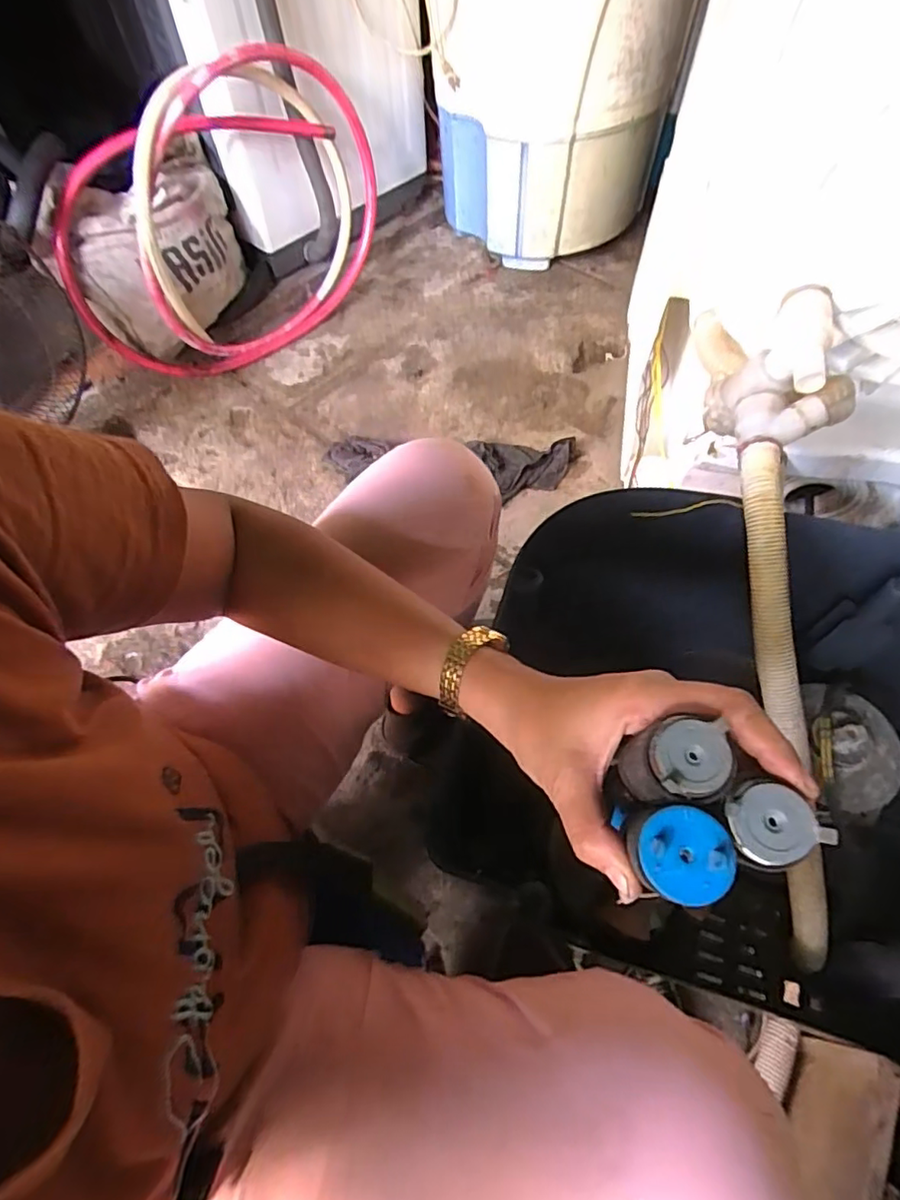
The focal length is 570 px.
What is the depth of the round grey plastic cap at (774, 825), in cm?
21.0
